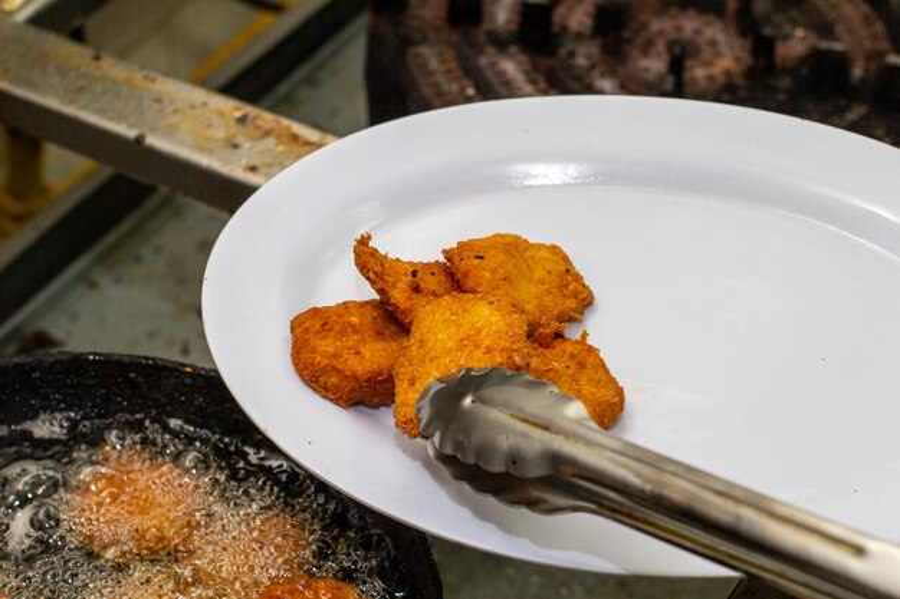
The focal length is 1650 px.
- How far does the camera sit from the crispy fried food piece at column 522, row 276?
a: 35.3 centimetres
b: 101.4 centimetres
c: 59.9 centimetres
d: 171.9 centimetres
- c: 59.9 centimetres
- Please tell me the depth of the spot at pixel column 197, row 509 as seen from the camera.
a: 37.7 centimetres
b: 64.0 centimetres
c: 22.2 centimetres
- b: 64.0 centimetres
- Calculate the distance from the spot at pixel column 590, row 158 to the crispy fried food piece at column 522, row 276.
a: 7.4 centimetres
b: 3.5 centimetres
- a: 7.4 centimetres
- what is distance of the spot at pixel column 590, row 158 to the camera
a: 103.8 centimetres
b: 64.8 centimetres
- b: 64.8 centimetres
